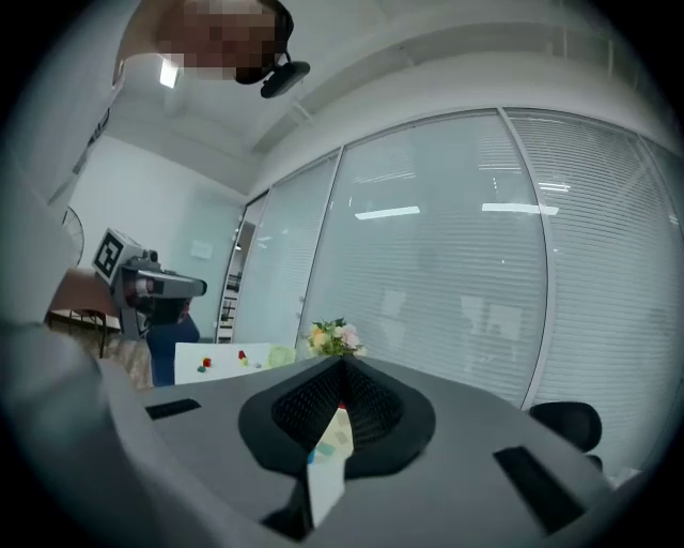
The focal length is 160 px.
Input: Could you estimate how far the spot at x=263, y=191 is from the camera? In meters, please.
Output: About 1.81 meters.
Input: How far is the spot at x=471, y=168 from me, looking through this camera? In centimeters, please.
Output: About 52 centimeters.
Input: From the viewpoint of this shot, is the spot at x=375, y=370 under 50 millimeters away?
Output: No.
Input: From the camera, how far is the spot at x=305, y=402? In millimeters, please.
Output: About 66 millimeters.
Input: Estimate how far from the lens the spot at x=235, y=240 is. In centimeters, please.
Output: About 218 centimeters.
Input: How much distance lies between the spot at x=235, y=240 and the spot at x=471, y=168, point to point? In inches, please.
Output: About 108 inches.
